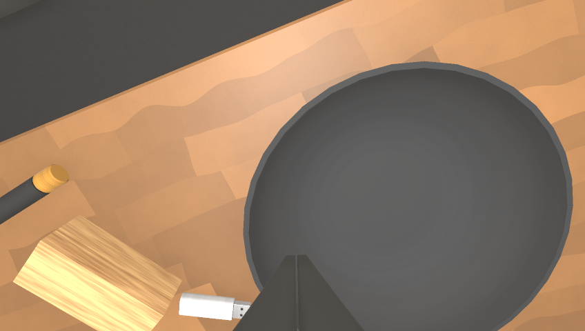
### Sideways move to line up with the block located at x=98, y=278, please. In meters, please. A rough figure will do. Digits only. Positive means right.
-0.12

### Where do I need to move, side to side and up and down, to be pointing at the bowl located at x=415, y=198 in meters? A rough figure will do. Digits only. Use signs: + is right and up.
(0.08, 0.00)

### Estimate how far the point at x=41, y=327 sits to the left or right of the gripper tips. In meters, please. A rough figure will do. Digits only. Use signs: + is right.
-0.19

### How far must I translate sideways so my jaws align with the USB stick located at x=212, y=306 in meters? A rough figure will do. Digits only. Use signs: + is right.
-0.06

